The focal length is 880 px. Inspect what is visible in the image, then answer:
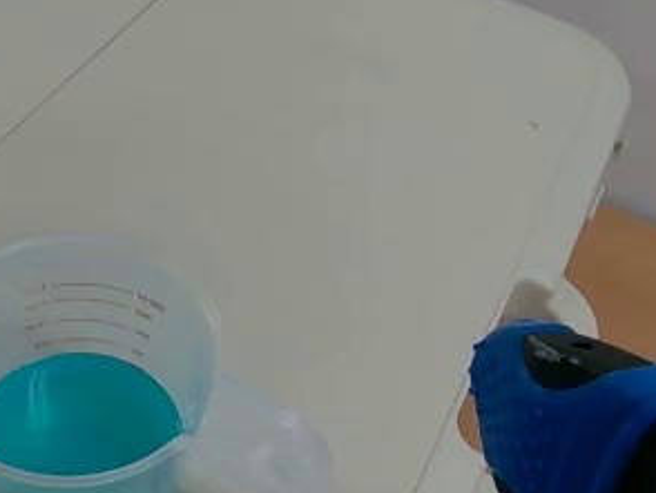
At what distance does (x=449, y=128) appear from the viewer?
511mm

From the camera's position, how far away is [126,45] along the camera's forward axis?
1.653ft

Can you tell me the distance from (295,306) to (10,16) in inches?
10.04

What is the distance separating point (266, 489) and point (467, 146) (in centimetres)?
28.3

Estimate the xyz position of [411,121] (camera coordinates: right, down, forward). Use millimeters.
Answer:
(45, -69, 509)

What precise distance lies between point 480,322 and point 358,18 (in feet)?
0.76

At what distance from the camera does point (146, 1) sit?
0.54 m

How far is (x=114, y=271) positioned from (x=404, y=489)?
149 mm

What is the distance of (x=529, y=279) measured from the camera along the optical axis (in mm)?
448

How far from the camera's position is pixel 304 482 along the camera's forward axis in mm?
275

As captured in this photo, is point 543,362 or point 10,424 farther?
point 10,424

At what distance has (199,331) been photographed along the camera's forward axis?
0.28m

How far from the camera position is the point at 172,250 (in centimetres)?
41.1

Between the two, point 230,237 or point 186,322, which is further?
point 230,237

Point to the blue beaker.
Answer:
(61, 393)

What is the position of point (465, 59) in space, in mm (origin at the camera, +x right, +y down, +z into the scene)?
(81, -112, 556)

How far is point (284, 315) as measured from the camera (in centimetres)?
40.0

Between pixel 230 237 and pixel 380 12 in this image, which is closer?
pixel 230 237
